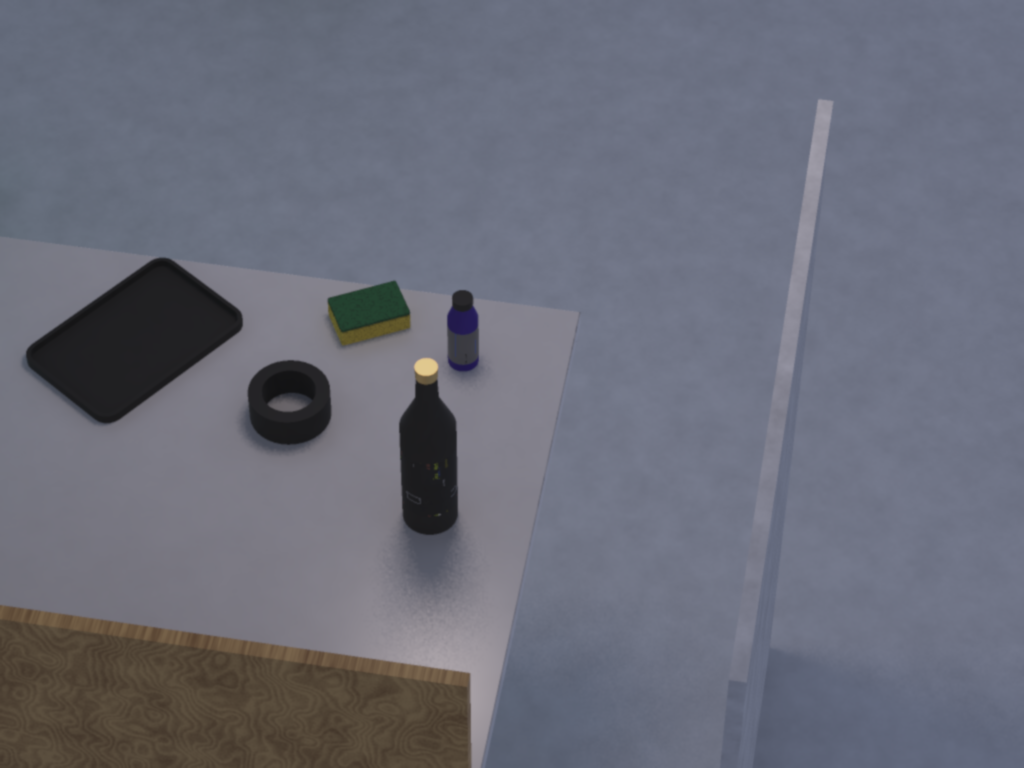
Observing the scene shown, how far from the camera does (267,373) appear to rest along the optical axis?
413.1cm

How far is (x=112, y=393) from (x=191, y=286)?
0.749 feet

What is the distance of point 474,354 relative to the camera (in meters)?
4.181

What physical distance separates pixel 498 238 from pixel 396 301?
1.205 m

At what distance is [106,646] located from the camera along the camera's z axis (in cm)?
344.6

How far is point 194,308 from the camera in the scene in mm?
4273

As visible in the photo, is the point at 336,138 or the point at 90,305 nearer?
the point at 90,305

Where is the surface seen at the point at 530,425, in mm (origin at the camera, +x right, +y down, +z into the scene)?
(26, 58, 4132)

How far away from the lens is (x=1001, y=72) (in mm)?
5725

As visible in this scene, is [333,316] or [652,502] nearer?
[333,316]

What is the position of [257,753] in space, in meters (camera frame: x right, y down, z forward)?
(-0.307, 0.446, 3.561)

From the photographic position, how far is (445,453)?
3.886m

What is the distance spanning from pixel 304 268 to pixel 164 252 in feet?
0.856

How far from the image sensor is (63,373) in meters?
4.189

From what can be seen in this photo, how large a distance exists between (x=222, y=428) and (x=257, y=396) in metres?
0.072

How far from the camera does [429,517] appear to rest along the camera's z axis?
397.4 centimetres

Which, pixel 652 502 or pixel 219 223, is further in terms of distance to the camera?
pixel 219 223
